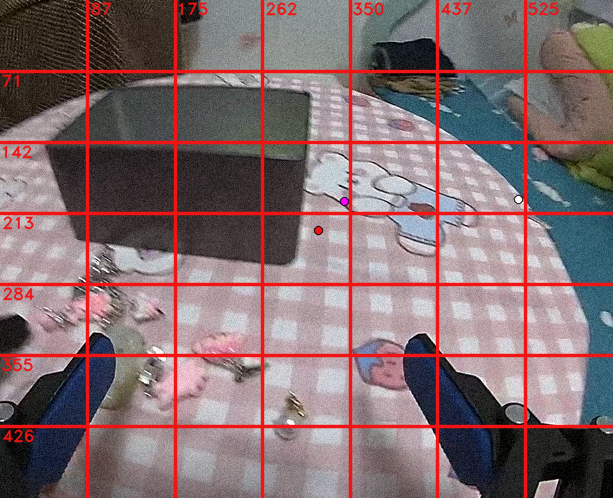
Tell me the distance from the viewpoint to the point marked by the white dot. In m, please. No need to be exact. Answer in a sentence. The point marked by the white dot has a depth from the camera of 0.28 m.
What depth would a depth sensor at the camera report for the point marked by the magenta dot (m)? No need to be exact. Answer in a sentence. The camera sees the point marked by the magenta dot at a depth of 0.25 m.
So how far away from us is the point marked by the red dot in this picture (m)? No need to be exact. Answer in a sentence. Along the camera's viewing axis, the point marked by the red dot is 0.23 m out.
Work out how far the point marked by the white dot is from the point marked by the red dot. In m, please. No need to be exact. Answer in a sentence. Going straight from the point marked by the white dot to the point marked by the red dot covers 0.19 m.
